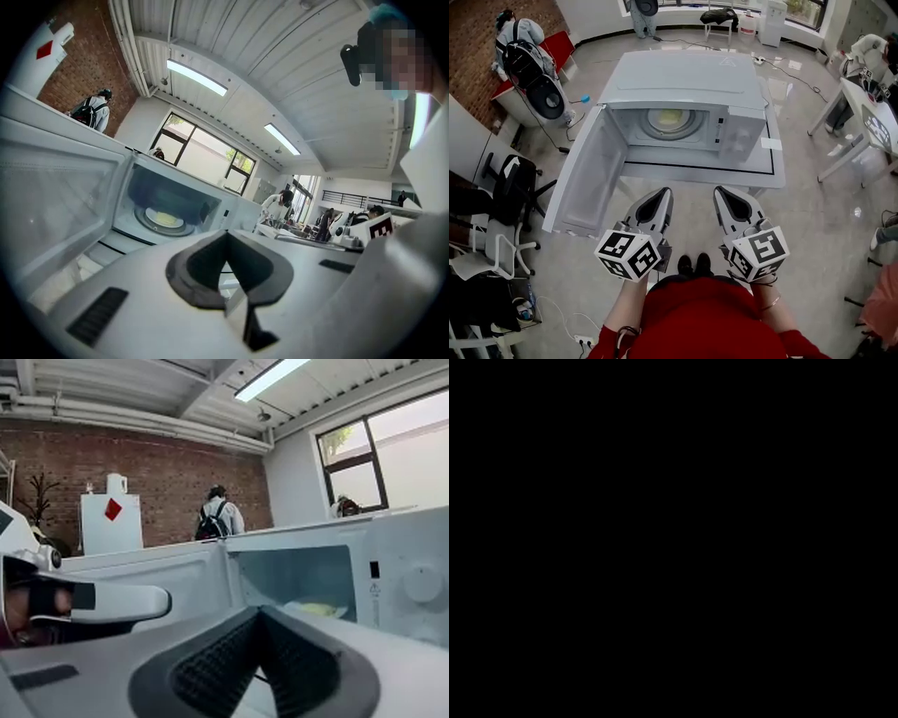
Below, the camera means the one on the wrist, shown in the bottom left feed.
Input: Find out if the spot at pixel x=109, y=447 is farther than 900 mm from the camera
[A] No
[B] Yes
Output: B
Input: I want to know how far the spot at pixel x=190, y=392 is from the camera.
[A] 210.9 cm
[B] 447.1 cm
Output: A
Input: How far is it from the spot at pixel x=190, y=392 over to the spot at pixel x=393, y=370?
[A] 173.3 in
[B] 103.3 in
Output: B
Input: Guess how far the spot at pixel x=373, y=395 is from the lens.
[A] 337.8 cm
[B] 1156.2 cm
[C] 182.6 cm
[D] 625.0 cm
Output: C
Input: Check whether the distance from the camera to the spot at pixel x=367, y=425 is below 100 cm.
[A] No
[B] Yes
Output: A
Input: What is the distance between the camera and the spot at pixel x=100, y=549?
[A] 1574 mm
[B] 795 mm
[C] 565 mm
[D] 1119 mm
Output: A
